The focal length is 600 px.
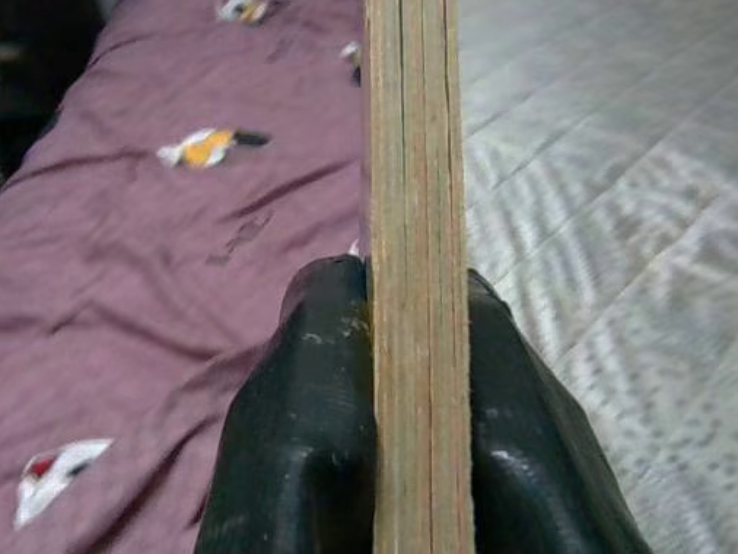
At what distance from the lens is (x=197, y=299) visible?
20.67 inches

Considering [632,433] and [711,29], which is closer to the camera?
[632,433]

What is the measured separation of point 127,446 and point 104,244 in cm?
27.7

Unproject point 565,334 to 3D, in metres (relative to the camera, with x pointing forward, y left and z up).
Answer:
(0.516, -0.168, -0.049)

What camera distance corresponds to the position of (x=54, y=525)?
34.4 cm

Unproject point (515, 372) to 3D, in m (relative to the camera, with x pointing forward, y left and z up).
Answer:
(0.067, -0.016, -0.011)

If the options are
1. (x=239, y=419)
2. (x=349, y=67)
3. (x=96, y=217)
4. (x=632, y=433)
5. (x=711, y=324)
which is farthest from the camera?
(x=349, y=67)

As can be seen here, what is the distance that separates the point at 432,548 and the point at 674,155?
77.3 centimetres

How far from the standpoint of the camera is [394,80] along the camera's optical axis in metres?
0.072

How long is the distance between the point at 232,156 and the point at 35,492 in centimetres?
44.1

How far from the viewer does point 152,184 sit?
0.675 metres

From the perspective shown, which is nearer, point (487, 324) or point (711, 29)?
point (487, 324)

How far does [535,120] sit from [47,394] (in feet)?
2.157

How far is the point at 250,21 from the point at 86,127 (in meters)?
0.399

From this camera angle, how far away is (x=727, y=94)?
2.736 feet

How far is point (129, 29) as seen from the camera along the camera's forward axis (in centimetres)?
99.5

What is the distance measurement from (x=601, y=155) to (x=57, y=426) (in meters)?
0.647

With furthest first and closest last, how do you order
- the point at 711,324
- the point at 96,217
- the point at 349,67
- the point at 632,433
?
the point at 349,67 > the point at 96,217 > the point at 711,324 > the point at 632,433

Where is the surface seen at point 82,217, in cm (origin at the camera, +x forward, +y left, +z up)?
(63.2, 31.3, 6.4)

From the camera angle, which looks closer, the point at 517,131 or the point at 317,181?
the point at 317,181

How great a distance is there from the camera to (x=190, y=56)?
3.061ft

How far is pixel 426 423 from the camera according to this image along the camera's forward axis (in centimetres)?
6.2

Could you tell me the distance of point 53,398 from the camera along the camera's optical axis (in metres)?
0.451
